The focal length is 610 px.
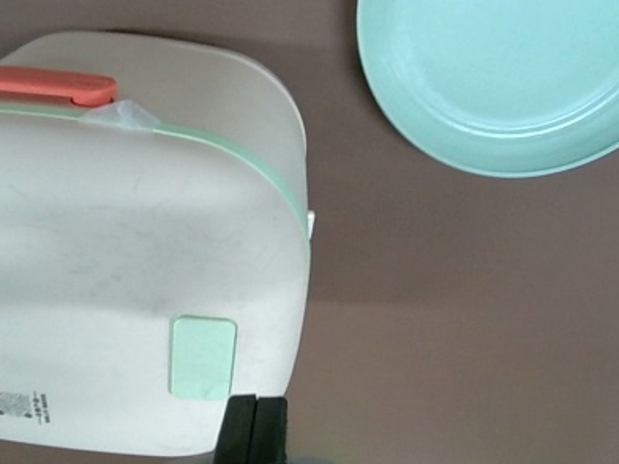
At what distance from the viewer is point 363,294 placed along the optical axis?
45.7cm

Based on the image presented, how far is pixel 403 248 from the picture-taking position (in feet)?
1.425

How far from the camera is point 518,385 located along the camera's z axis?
0.504 meters

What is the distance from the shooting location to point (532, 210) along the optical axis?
16.39 inches

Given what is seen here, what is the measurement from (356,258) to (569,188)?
15.1 cm

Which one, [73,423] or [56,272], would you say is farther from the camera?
[73,423]

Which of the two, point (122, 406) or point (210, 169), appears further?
point (122, 406)

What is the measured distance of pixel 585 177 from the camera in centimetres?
40.2

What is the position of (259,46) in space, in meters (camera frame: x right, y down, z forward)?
(-0.030, -0.111, 0.359)

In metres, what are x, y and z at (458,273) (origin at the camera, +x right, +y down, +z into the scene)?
(0.108, 0.030, 0.445)

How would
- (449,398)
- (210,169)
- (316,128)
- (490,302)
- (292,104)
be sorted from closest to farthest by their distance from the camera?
(210,169), (292,104), (316,128), (490,302), (449,398)

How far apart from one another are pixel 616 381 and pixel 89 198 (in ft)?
1.493

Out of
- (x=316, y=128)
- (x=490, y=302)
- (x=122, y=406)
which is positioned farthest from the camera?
(x=490, y=302)

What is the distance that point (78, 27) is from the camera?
1.164 ft

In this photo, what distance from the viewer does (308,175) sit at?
1.327 feet

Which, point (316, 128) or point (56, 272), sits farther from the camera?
point (316, 128)

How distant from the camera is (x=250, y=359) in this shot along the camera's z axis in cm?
24.9

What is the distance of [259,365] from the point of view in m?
0.253

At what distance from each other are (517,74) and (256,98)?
0.164 meters

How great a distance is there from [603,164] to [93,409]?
1.106 ft

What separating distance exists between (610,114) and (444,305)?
0.178m

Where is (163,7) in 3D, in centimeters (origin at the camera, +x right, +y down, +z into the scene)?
(-8.5, -13.1, 34.7)

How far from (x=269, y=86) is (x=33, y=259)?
164 mm
